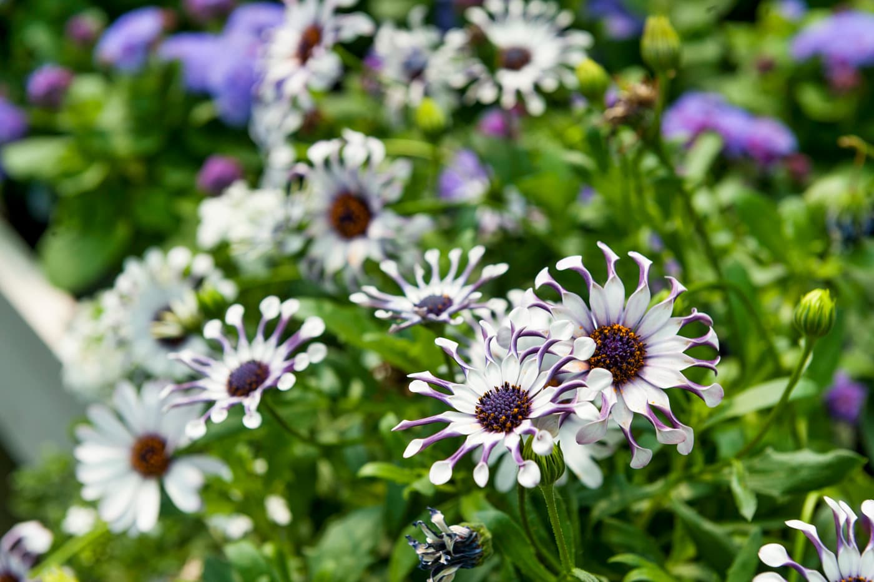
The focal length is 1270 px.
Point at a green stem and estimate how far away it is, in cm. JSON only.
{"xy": [781, 398], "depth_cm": 34.4}
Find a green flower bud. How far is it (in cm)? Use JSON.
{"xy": [660, 45], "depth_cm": 40.7}
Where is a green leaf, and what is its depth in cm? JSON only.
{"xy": [799, 470], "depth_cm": 36.0}
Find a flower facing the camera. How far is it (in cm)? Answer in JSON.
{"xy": [633, 351], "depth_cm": 31.1}
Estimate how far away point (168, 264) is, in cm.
47.6
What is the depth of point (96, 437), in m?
0.414
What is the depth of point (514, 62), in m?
0.474
